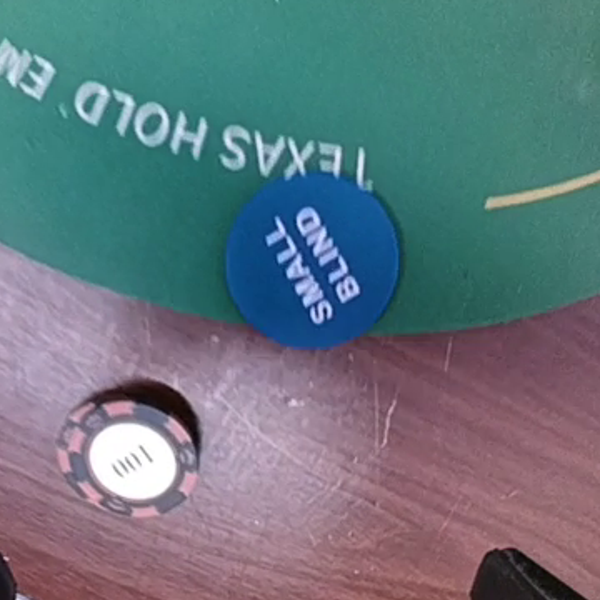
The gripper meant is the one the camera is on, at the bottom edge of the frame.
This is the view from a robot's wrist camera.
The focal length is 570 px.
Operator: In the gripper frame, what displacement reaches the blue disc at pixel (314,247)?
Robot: right by 2.0 cm; up by 3.7 cm; forward by 8.3 cm
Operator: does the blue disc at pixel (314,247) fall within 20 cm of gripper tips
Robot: yep
